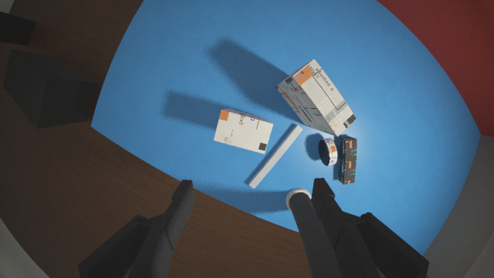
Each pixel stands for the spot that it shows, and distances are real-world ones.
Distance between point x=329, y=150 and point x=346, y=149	87mm
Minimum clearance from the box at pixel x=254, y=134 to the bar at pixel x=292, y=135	63mm
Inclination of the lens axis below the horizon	80 deg
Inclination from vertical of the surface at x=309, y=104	0 deg
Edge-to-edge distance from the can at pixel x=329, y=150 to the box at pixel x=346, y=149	41mm
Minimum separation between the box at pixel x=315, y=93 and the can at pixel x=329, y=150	57mm
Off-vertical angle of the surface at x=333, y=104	90 deg
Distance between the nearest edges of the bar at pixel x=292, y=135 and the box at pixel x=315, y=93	17mm
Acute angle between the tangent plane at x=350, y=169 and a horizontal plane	0 deg
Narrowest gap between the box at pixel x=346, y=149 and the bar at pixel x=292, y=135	143mm
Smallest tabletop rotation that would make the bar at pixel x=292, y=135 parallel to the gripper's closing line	51 deg
